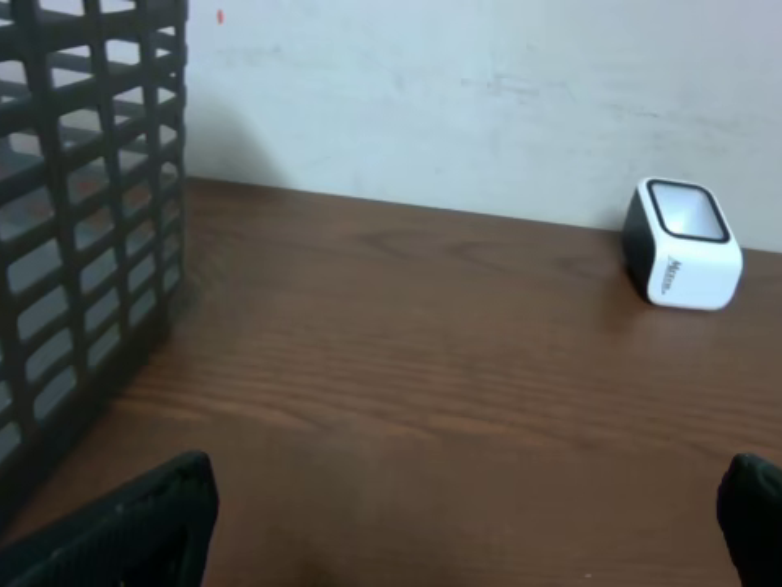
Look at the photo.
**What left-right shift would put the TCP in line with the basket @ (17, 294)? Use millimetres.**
About 169 mm to the left, I think.

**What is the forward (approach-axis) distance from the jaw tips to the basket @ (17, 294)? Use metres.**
The basket @ (17, 294) is 0.107 m ahead.

